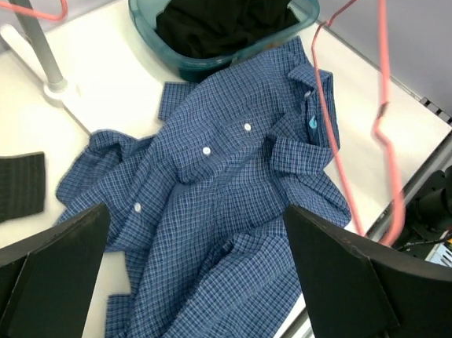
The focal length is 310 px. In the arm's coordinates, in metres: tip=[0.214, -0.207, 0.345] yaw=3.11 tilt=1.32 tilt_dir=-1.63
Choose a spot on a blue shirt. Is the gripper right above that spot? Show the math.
Blue shirt: pixel (197, 194)
Spot straight below the gripper: (174, 281)
Offset right in the image ≈ 0.025 m
Offset up in the image ≈ 0.115 m
Image right, in the arm's axes = (cos(yaw), sin(yaw)) = (cos(3.11), sin(3.11)) = (-1.000, 0.032)
Image up, in the arm's axes = (-sin(yaw), cos(yaw)) = (-0.032, -1.000)
Move = offset right × image right + offset up × image up = 0.025 × (-1.000, 0.032) + 0.115 × (-0.032, -1.000) = (-0.029, -0.114) m
Goal = tip + move = (0.214, -0.207) + (-0.029, -0.114) = (0.185, -0.321) m
Distance to move = √((-0.029)² + (-0.114)²) = 0.118 m
Lined up (within 0.02 m)? 0.118 ≥ 0.02, so no
